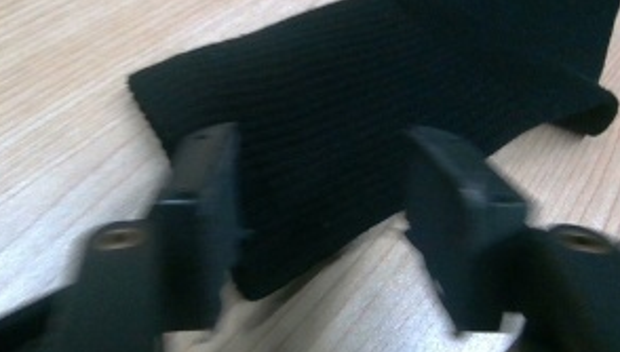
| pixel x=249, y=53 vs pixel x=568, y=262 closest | pixel x=568, y=262 |
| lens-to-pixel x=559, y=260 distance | 6.6 centimeters |
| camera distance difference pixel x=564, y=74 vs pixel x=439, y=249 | 6.9 centimeters |
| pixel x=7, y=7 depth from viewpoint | 13.8 centimeters |
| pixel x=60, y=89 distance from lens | 13.0 centimeters |
